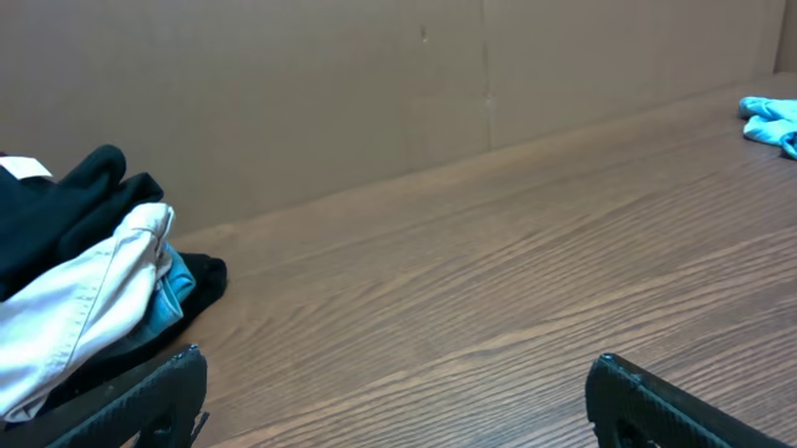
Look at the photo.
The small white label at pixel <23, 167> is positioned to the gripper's left.
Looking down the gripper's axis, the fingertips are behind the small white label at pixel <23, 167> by 25.5 centimeters.
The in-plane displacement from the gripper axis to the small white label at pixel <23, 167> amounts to 32.1 centimeters left and 3.4 centimeters down.
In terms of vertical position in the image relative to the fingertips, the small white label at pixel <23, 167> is further up.
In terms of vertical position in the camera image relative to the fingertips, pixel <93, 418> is further down.
